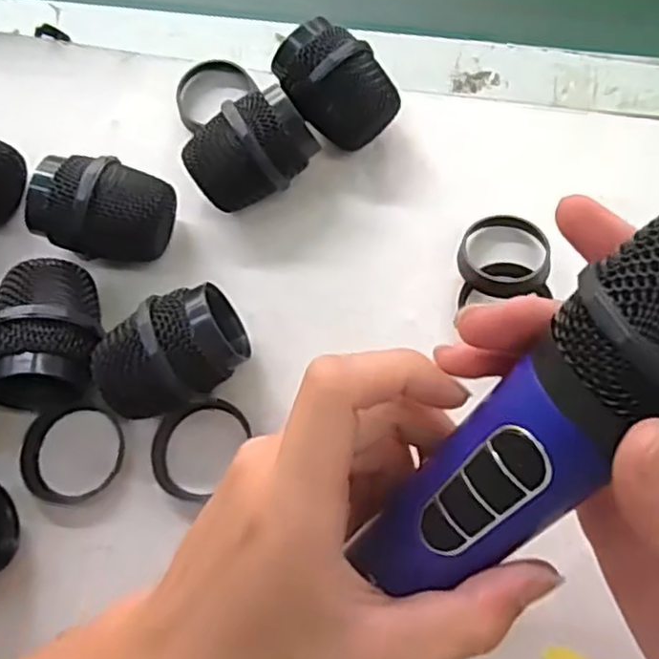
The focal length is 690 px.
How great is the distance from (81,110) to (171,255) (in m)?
0.10

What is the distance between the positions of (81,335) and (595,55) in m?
0.30

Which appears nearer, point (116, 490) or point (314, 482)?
point (314, 482)

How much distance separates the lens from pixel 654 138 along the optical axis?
1.110 feet

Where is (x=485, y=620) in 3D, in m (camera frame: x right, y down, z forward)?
(0.044, 0.081, 0.200)

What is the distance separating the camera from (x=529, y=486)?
185 mm

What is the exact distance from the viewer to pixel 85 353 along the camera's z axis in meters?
0.30

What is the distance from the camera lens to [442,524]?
203 mm

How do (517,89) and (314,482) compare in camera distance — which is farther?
(517,89)

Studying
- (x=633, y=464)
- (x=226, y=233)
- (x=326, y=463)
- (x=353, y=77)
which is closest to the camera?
(x=633, y=464)

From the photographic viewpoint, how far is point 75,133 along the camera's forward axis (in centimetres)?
36.9

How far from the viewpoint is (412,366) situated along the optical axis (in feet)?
0.64

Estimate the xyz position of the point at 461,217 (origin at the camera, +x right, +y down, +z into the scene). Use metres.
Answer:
(0.067, -0.057, 0.337)

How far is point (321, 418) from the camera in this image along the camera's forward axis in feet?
0.61

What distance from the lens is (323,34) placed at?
315 millimetres

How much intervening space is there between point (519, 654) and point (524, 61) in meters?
0.29

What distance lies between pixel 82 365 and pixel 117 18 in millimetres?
218

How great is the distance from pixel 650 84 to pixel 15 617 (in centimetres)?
39.5

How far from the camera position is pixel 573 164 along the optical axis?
336 mm

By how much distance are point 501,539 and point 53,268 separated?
0.22 metres

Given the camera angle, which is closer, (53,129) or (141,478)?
(141,478)

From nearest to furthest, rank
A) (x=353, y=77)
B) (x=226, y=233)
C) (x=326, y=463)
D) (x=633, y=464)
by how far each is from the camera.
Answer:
(x=633, y=464) < (x=326, y=463) < (x=353, y=77) < (x=226, y=233)

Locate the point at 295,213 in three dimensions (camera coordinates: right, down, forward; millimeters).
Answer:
(-17, -60, 350)
